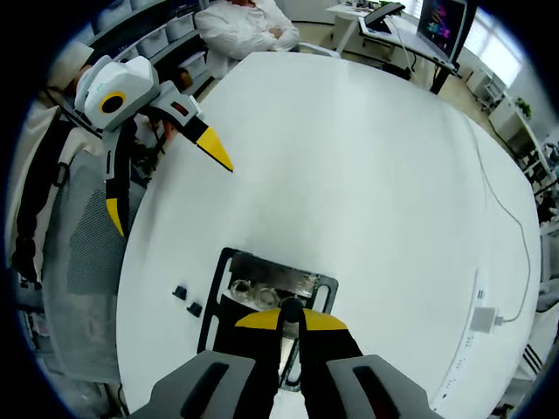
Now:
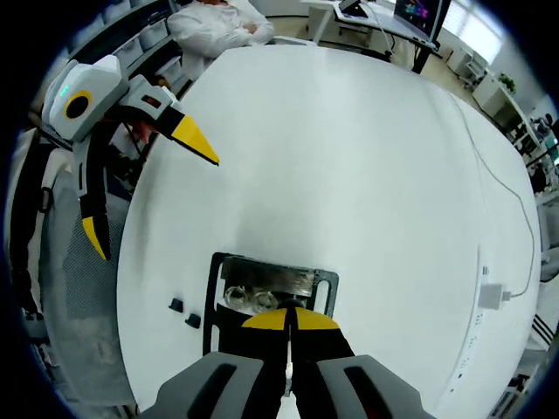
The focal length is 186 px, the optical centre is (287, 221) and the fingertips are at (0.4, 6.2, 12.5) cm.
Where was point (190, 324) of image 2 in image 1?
[191, 312]
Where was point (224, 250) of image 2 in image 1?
[233, 246]
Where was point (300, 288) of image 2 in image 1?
[301, 289]
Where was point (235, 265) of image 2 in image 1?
[243, 261]
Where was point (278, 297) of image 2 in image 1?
[280, 295]
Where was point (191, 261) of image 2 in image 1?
[197, 255]
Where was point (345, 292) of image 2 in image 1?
[343, 296]
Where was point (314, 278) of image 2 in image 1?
[315, 281]
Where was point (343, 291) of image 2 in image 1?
[341, 296]
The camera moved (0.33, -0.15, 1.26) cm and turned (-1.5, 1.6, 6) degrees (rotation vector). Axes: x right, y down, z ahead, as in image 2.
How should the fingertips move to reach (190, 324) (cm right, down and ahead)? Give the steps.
In image 1: (191, 312)
Lens distortion: too large to triangulate
Depth ≈ 16.6 cm
Right of the camera ≈ -11.0 cm
Down from the camera ≈ 11.7 cm
Offset = (right, down, depth) - fingertips = (-11.0, 11.7, 16.6) - (0.4, 6.2, 12.5) = (-11.4, 5.5, 4.1) cm
Between the fingers? no
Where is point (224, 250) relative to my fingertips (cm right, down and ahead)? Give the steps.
In image 1: (233, 246)
Lens distortion: small
With the camera's turn undone = (233, 246) rotated by (1.5, -1.6, -6) degrees = (230, 247)
Parallax in x = 230 - 224 = 6 px, too small to triangulate
Depth ≈ 19.7 cm
Right of the camera ≈ -7.1 cm
Down from the camera ≈ 3.2 cm
Offset = (right, down, depth) - fingertips = (-7.1, 3.2, 19.7) - (0.4, 6.2, 12.5) = (-7.5, -3.0, 7.2) cm
Between the fingers? no
